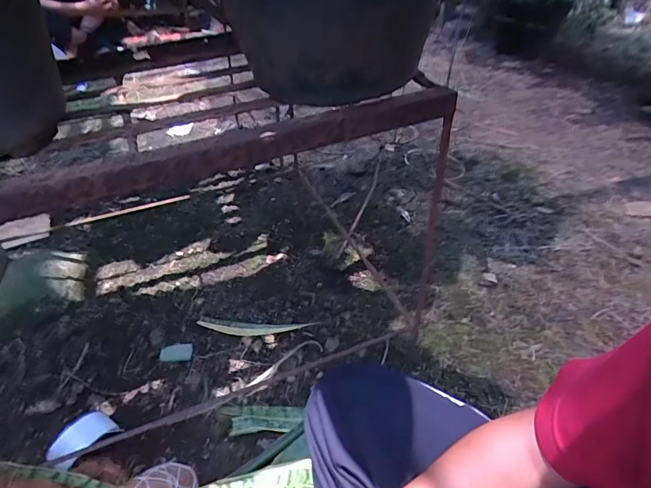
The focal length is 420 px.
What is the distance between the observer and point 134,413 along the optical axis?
0.676 m

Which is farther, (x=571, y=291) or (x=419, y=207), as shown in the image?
(x=419, y=207)

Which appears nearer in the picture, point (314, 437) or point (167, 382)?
point (314, 437)

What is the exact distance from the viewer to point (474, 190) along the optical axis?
1.150 meters

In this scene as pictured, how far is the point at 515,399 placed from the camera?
2.269 feet

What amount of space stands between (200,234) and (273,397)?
1.600 ft

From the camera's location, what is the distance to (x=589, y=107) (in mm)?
1694

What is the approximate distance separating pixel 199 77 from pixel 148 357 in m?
0.506

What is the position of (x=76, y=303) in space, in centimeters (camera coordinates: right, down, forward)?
(-50.7, 12.2, 84.6)

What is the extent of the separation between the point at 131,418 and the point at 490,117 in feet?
5.024

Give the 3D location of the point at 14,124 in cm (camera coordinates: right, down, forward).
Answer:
(-22.4, -8.6, 29.9)

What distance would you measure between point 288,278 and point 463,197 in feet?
1.793

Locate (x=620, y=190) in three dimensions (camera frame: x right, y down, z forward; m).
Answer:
(0.836, -0.150, 1.177)

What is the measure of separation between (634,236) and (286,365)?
2.969ft

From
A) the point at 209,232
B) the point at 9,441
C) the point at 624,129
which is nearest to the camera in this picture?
the point at 9,441

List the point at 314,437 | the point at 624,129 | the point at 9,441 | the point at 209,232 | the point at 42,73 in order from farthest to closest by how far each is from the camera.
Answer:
the point at 624,129, the point at 209,232, the point at 9,441, the point at 314,437, the point at 42,73

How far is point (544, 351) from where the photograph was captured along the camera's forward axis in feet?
2.494

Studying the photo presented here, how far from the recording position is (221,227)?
3.401 feet

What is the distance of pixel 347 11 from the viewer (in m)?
0.327

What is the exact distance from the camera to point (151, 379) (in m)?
0.720

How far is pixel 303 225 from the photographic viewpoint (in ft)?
3.397

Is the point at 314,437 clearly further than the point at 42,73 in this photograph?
Yes

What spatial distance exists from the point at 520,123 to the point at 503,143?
222 mm
